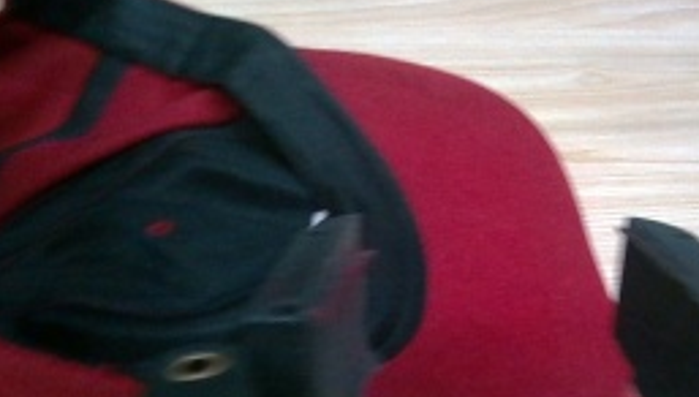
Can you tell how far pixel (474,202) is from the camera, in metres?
approximately 0.233 m
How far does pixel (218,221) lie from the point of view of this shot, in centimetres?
approximately 22.9 cm
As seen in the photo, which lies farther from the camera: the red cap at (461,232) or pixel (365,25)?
pixel (365,25)
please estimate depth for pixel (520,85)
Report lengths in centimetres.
approximately 30.1 cm
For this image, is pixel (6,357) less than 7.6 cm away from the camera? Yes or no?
no
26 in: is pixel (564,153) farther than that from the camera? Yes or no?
no
